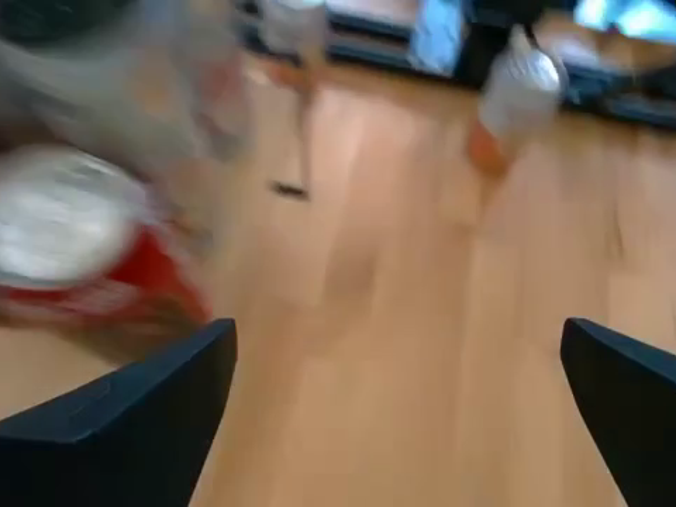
1. The red can at [52, 231]: more than 8 centimeters from the lens or not?
Yes.
2. How far away does the point at [475, 365] sit from the point where this was shot, in cm?
41.0 centimeters.
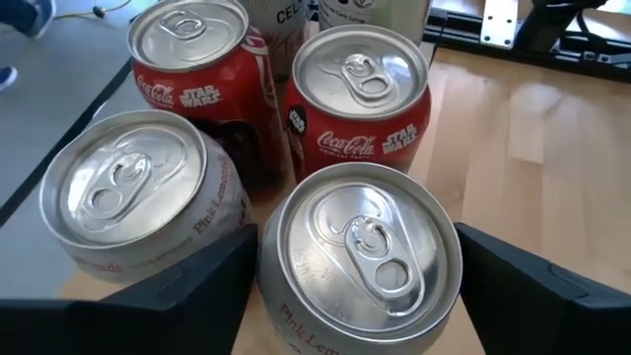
3. The pink lemonade can at [360, 250]: more than 20 centimeters from the lens or not?
No.
4. How far away does the point at [568, 206] sit from the point where this was shot, in cm?
38.2 centimeters.
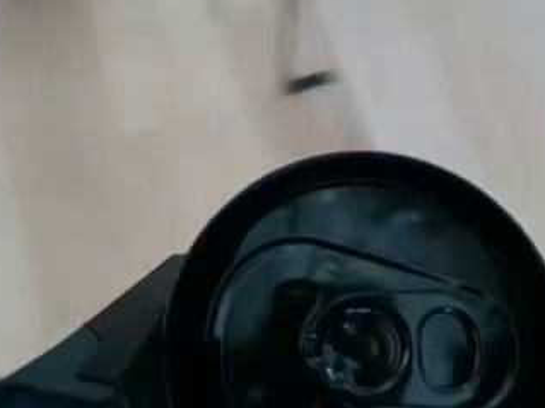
5. The can at [361, 328]: more than 10 centimeters from the lens or not?
No.
6. How far away does the point at [217, 308] sit from the point where this was shot, in cm?
7.7 centimeters.
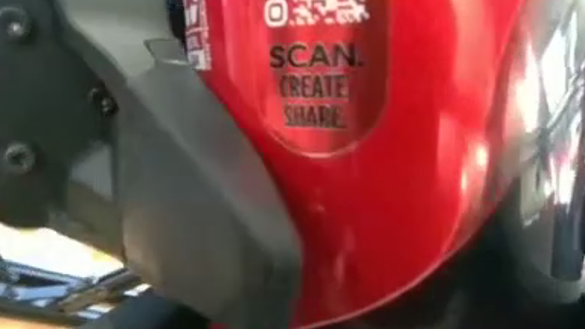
7. The red can at [405, 137]: more than 3 centimeters from the lens or not?
Yes.
8. How far away does the point at [177, 47] sit from the point where this was shot, in cm?
8.2 centimeters.
